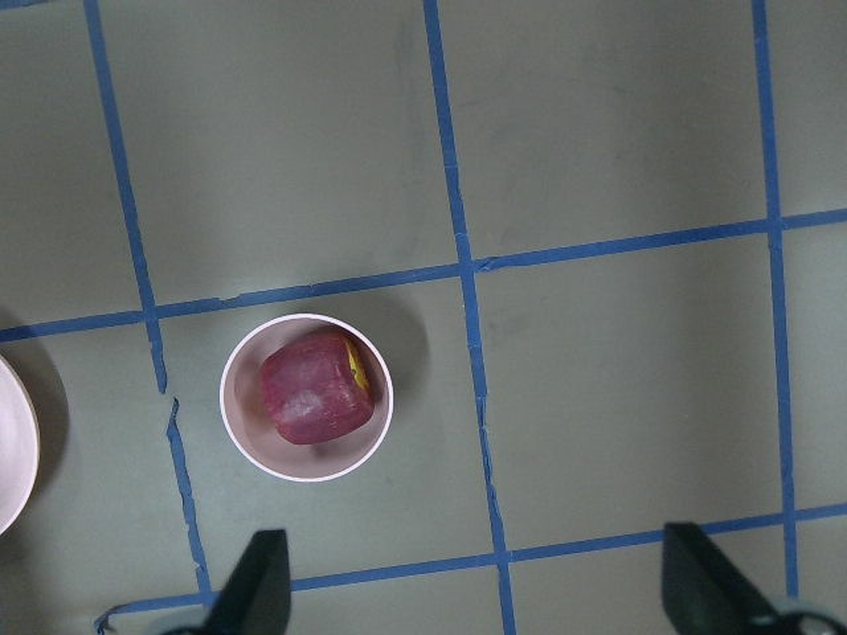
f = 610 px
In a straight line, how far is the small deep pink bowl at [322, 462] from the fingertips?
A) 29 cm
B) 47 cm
A) 29 cm
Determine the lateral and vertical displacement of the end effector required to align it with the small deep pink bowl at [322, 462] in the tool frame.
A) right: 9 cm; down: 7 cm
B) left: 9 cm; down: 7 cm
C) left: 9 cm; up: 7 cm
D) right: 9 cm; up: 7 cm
B) left: 9 cm; down: 7 cm
